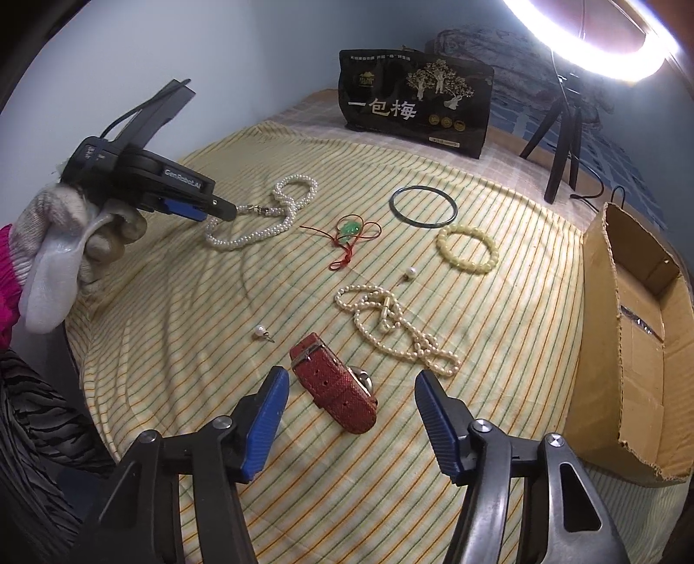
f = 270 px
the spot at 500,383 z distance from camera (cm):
15.8
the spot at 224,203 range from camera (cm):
22.7
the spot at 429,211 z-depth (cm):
25.5
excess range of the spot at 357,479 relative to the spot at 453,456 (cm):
6.9
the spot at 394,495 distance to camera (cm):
12.7
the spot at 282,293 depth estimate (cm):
21.2
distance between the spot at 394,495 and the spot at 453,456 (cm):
9.3
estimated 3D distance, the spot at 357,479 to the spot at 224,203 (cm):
25.5
